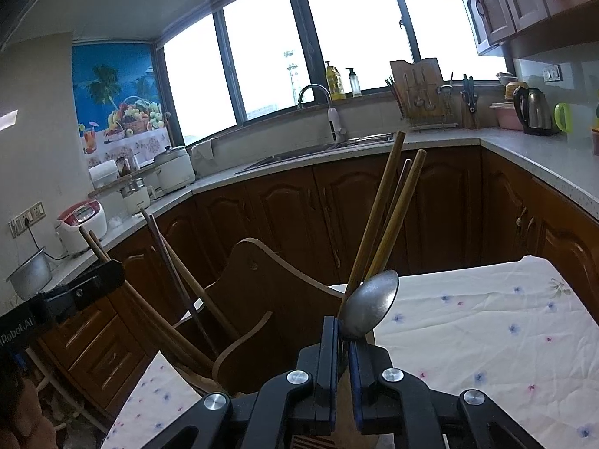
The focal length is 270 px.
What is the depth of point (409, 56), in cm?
132.2
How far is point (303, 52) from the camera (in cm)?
141.9
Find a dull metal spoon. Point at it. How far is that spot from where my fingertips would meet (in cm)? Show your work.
Where the fingertips would meet: at (337, 328), depth ≈ 12.9 cm
Dull metal spoon: at (370, 305), depth ≈ 9.9 cm
Forward = object depth - fingertip depth = 9.9 - 12.9 = -3.0 cm
Right of the fingertips ≈ 1.2 cm
Down from the fingertips ≈ -1.7 cm
Total distance = √(forward² + right² + down²) = √((-3.0)² + 1.2² + (-1.7)²) = 3.7 cm
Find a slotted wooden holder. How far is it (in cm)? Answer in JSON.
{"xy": [330, 445], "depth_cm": 13.8}
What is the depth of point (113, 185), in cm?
118.6
